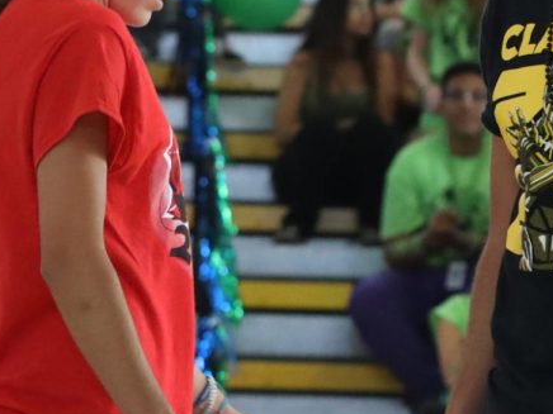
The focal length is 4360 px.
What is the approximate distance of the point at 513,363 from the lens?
19.3ft

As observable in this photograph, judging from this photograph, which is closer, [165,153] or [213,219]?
[165,153]

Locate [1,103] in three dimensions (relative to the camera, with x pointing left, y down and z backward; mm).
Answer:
(362, -137, -5751)

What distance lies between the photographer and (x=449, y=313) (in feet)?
46.7

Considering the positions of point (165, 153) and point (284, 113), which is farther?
point (284, 113)

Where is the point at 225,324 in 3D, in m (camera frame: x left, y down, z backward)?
(0.18, 0.42, -15.48)

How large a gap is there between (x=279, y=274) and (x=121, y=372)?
10966mm

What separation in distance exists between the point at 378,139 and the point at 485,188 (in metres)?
1.33

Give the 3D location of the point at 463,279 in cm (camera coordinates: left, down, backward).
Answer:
(-64, 25, -1481)

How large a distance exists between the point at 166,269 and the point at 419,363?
9187 mm

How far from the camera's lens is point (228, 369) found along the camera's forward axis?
15.5 metres

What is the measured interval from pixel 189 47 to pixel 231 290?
181 centimetres

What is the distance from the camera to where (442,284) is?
15061mm

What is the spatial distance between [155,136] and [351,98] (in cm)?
1083

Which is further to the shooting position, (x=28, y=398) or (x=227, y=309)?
(x=227, y=309)

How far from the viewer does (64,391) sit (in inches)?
224

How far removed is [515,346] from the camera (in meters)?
5.85

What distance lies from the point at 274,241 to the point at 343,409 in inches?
46.1

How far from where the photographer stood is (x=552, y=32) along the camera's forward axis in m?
5.86

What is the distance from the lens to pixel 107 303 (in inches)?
219

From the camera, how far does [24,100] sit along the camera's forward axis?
567cm
